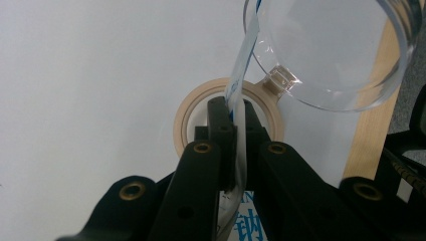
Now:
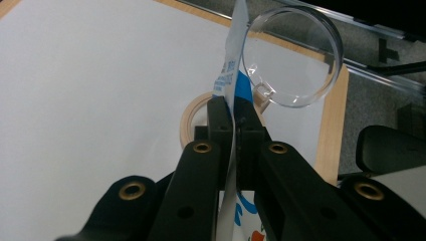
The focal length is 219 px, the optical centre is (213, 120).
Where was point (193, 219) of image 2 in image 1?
on the gripper
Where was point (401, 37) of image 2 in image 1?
out of view
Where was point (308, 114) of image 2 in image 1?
[351, 76]
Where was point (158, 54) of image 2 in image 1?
[154, 13]
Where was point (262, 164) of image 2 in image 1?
on the gripper
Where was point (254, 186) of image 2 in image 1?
on the gripper
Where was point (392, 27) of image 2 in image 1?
out of view
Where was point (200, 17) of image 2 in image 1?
out of view
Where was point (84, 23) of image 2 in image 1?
out of view
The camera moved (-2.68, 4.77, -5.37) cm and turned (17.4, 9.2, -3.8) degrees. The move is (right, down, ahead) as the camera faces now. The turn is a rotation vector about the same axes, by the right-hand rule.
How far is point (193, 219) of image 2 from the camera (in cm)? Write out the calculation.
Match in image 1: it moves with the camera, so can't triangulate
Depth ≈ 5.0 cm
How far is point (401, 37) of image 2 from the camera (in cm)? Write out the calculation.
Match in image 1: out of view, so can't triangulate
Depth ≈ 135.1 cm
